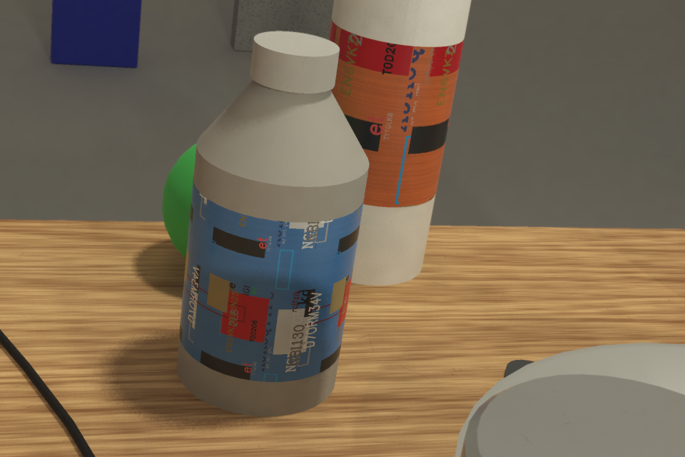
Operator: closer one? the bottle at pixel <272, 236> / the spot at <392, 263>
A. the bottle at pixel <272, 236>
B. the spot at <392, 263>
Robot: A
Operator: Work out how far the spot at <545, 307> is from the camera's viewpoint.
A. 53.8 centimeters
B. 77.1 centimeters
Robot: A
Operator: Which is farther out, the spot at <327, 191> or the spot at <506, 105>?
A. the spot at <327, 191>
B. the spot at <506, 105>
Robot: B
Operator: how far away is the bottle at pixel <272, 236> from the spot at <169, 295>
A. 24.1 centimeters
B. 11.9 centimeters
Robot: B
Operator: whats closer to the camera the spot at <407, 280> or the spot at <16, 384>
A. the spot at <407, 280>
B. the spot at <16, 384>
Robot: B
Operator: Distance of the spot at <169, 295> from the lens?
A. 23.4 centimeters
B. 49.9 centimeters
C. 5.1 centimeters
D. 11.0 centimeters
Robot: B
Operator: What is the true 3D distance from the spot at <16, 384> to the spot at <407, 280>?
A. 19.6 centimeters
B. 78.3 centimeters
C. 39.2 centimeters
D. 156.5 centimeters
Robot: A
